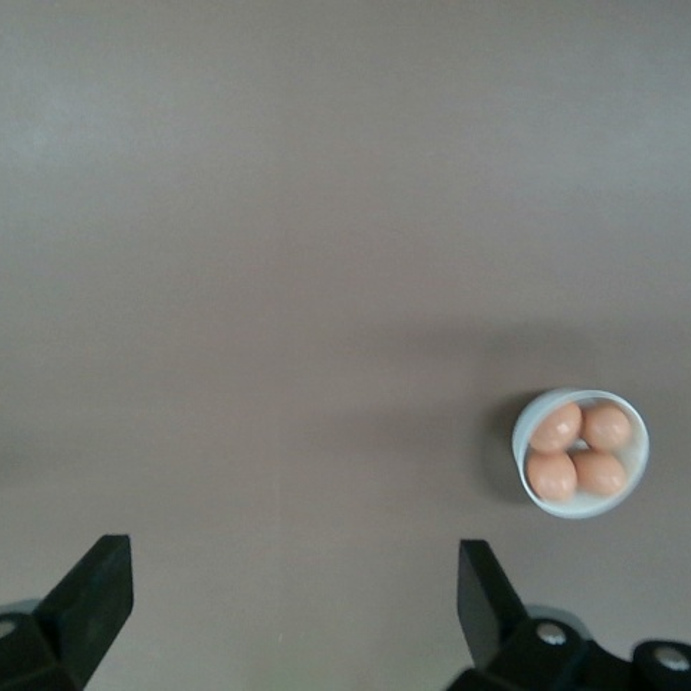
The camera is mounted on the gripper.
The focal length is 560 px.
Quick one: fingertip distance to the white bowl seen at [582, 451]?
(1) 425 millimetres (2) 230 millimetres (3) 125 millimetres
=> 1
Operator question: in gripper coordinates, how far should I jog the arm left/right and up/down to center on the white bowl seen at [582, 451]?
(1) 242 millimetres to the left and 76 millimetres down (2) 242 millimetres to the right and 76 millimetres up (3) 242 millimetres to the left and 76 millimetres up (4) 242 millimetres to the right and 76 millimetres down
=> 4
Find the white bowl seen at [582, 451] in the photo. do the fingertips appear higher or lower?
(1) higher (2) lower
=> 2
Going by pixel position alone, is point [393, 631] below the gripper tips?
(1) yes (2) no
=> 1
